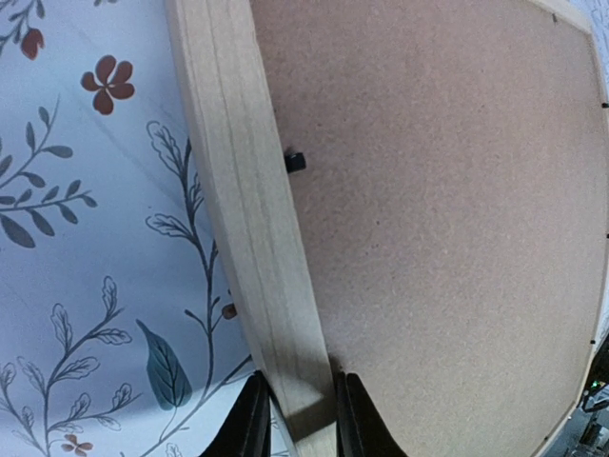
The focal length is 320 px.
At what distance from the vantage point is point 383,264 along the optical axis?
10.7 cm

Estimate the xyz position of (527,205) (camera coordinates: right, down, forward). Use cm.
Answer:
(11.5, -1.0, 13.7)

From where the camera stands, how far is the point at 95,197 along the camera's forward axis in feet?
0.258

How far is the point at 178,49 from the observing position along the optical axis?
0.075 m

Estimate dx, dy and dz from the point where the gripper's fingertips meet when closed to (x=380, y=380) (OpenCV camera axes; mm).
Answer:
(30, 8, 18)

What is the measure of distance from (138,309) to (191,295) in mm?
17

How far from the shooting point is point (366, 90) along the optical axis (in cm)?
10.0

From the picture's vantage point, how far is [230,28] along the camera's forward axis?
0.073 metres

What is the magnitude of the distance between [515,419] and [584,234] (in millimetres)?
146

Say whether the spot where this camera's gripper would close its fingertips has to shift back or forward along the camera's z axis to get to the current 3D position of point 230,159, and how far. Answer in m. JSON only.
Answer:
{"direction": "back", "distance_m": 0.017}

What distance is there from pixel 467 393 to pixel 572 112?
0.191 meters

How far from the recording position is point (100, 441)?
0.274 ft

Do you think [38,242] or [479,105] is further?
[479,105]

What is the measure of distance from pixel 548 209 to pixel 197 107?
18.3 centimetres

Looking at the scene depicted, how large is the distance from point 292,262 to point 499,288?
11.1cm

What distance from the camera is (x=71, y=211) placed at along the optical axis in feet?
0.250

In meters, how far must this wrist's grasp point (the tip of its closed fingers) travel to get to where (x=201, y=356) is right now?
0.034

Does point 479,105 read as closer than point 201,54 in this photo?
No

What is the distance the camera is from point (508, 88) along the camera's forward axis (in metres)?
0.127

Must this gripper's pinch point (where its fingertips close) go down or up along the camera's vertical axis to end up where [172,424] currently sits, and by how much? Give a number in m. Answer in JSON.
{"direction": "down", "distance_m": 0.019}

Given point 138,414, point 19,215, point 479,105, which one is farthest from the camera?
point 479,105

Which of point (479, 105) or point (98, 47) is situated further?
point (479, 105)

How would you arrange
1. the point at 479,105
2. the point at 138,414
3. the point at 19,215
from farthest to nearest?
the point at 479,105 → the point at 138,414 → the point at 19,215

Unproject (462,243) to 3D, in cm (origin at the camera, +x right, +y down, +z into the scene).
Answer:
(6.5, 0.8, 12.0)

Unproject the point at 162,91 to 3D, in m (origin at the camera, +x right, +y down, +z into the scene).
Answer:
(-0.040, -0.038, 0.083)

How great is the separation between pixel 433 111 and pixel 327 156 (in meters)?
0.049

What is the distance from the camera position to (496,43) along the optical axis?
0.405ft
